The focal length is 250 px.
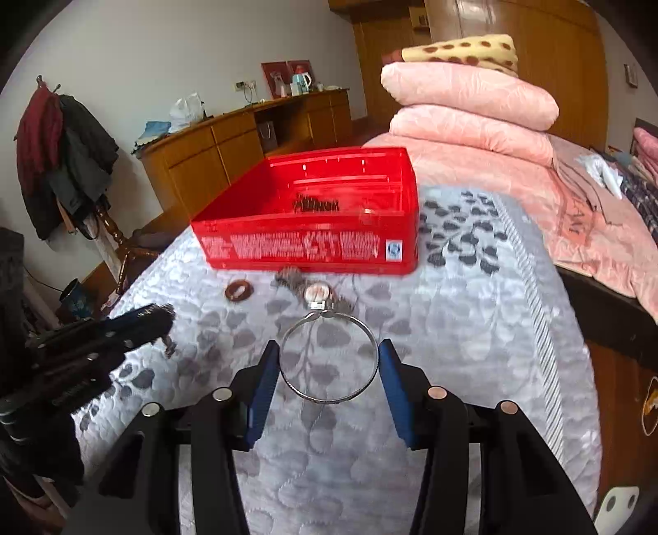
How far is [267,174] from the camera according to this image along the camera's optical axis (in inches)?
16.51

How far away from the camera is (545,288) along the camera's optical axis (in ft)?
0.624

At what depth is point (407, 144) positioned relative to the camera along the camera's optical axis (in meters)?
0.768

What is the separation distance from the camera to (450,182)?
0.628 metres

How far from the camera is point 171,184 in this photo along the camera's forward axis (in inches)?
50.37

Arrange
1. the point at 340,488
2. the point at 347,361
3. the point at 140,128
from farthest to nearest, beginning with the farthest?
the point at 140,128 > the point at 347,361 > the point at 340,488

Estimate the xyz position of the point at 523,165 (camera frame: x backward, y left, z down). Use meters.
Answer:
(-0.583, -0.638, -0.378)

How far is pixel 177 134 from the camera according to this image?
1.147m

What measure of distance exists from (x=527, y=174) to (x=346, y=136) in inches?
96.93

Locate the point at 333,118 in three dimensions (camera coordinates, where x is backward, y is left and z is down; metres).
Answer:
(-2.284, -0.046, -1.709)

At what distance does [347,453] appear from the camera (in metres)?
0.133

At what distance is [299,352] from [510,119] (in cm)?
93.8

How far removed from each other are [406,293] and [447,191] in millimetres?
237

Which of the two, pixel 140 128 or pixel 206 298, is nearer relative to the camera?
pixel 206 298

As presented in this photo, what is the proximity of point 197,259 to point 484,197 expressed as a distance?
0.448 meters

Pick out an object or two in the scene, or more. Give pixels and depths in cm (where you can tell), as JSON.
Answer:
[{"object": "grey patterned quilt", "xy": [452, 329], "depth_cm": 18.6}, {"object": "thin silver bangle", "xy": [329, 357]}, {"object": "coat stand", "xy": [66, 156]}]

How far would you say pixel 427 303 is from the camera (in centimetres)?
21.0

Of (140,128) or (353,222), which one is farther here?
(140,128)
